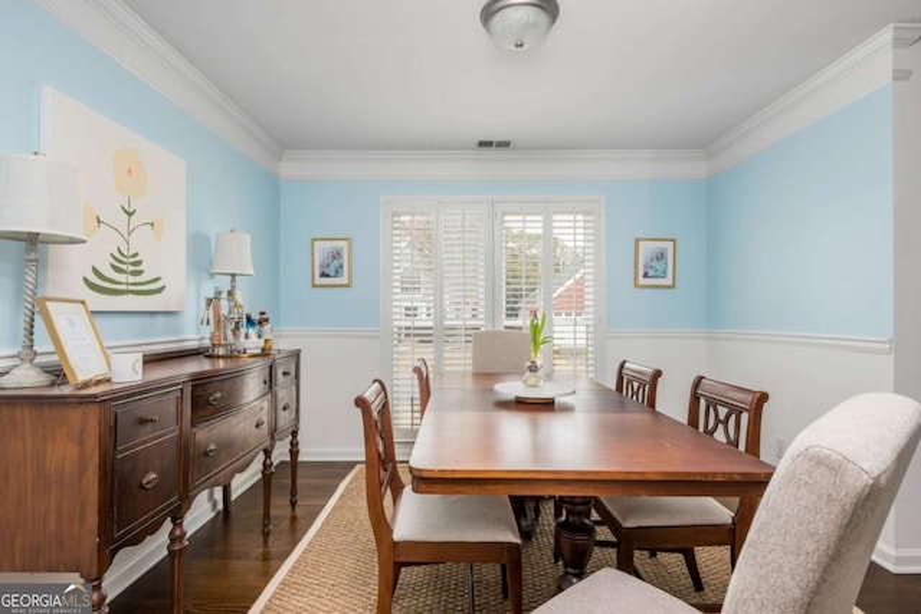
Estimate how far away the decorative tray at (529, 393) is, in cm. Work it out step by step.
Opposite edges: (494, 390), (575, 393)
True size: about 34.6 cm
Size in pixels = sqrt((575 - 494)^2 + (393 - 390)^2) = 81 px
Focal length: about 510 px
Depth = focal length * true size / size in pixels = 510 * 34.6 / 81 = 217.9 cm
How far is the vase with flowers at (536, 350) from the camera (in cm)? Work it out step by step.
Opposite edges: (542, 311), (535, 387)
True size: about 33.2 cm
Size in pixels = sqrt((542 - 535)^2 + (387 - 311)^2) = 76 px
Depth = focal length * true size / size in pixels = 510 * 33.2 / 76 = 222.8 cm
